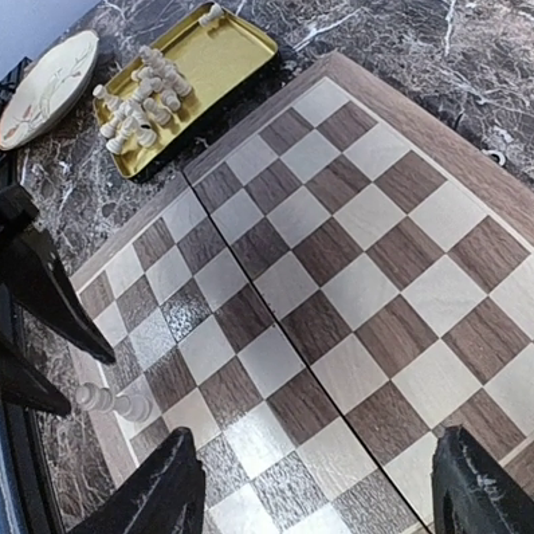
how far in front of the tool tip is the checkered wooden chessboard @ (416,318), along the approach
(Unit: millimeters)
around 108mm
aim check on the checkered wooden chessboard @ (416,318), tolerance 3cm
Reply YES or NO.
NO
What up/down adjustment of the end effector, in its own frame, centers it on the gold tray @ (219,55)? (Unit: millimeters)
up: 49mm
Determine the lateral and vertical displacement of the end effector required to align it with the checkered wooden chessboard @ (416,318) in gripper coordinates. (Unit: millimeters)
right: 47mm; down: 46mm
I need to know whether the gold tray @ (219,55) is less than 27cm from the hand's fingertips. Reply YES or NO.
NO
